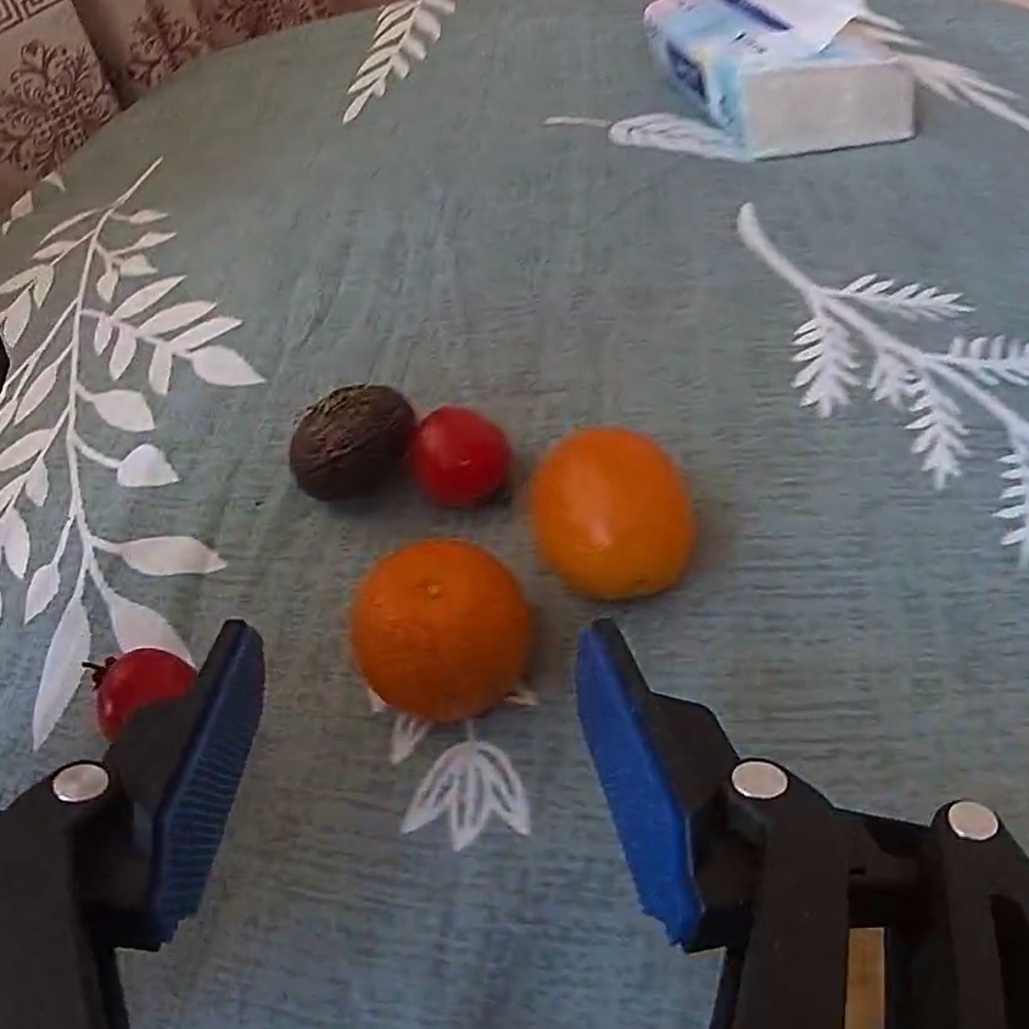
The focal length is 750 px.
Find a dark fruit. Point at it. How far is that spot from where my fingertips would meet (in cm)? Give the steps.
Where the fingertips would meet: pixel (418, 658), depth ≈ 12.9 cm
Dark fruit: pixel (350, 441), depth ≈ 20.0 cm
Ahead = object depth - fingertip depth = 20.0 - 12.9 = 7.1 cm
Right of the fingertips ≈ -1.8 cm
Down from the fingertips ≈ -3.9 cm
Total distance = √(ahead² + right² + down²) = √(7.1² + (-1.8)² + (-3.9)²) = 8.3 cm
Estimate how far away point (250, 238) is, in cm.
33.6
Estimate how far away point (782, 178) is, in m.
0.27
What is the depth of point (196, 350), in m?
0.29
